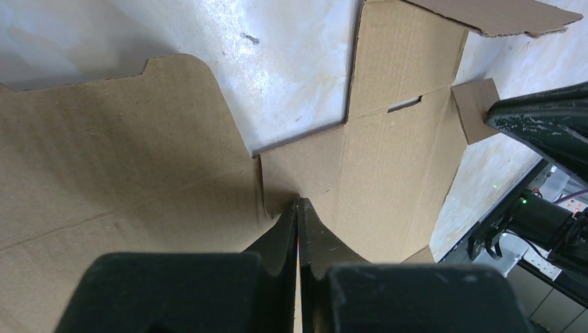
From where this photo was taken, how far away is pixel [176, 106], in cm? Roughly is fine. The distance from the camera to pixel [176, 106] is 9 cm.
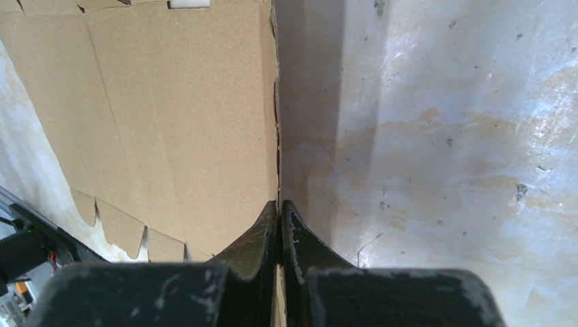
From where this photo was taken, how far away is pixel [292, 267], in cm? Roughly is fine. The distance from the camera to pixel [292, 267] is 7 cm.
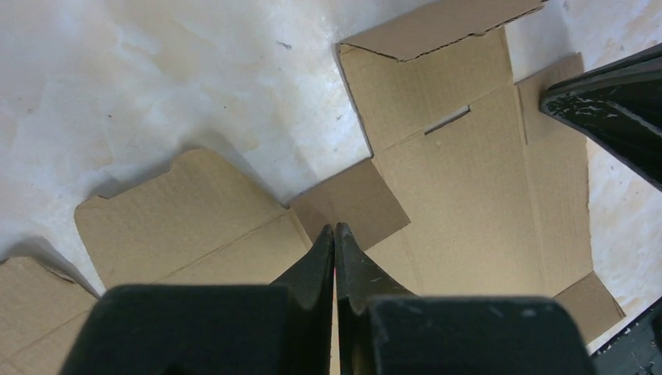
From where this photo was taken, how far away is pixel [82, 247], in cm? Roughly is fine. The distance from the camera to pixel [82, 247] is 14 cm.
